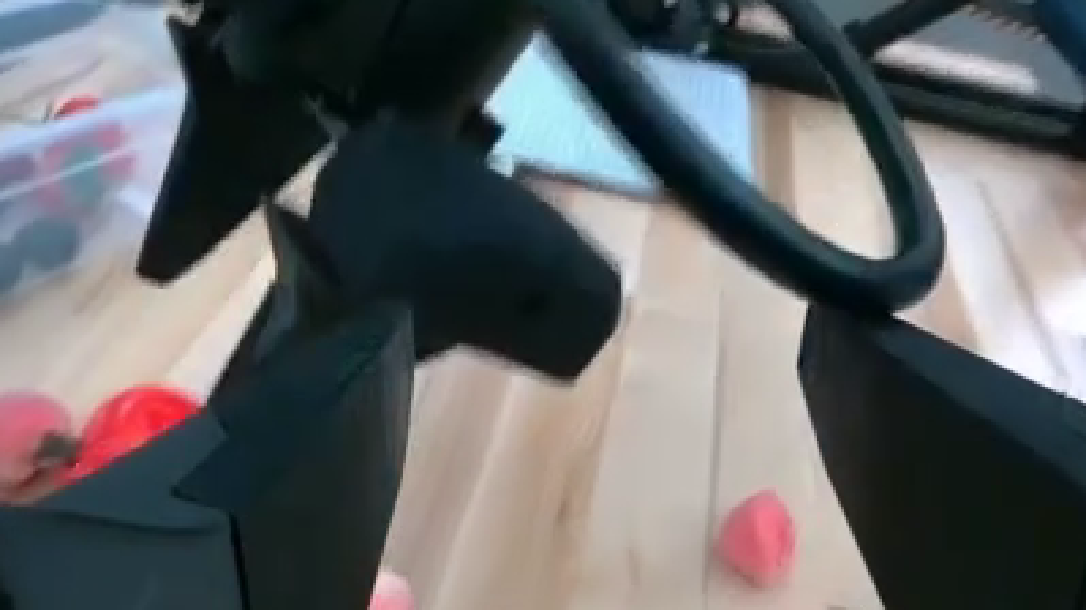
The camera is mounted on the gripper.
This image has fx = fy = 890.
Prompt: Going from the bottom of the image toward the top, which do you get to later: the red fruit at (25, 426) or the tupperware?
(A) the red fruit
(B) the tupperware
Response: B

Prompt: If the wrist camera were aimed at the tupperware, which way should it pan to aim at the pink fruit at (758, 537), right or left?
(A) right
(B) left
Response: A

Prompt: If the pink fruit at (758, 537) and the red fruit at (25, 426) got mixed up and traded places, where would the red fruit at (25, 426) sit relative to the pink fruit at (758, 537) afterward, left or right?
(A) right
(B) left
Response: A

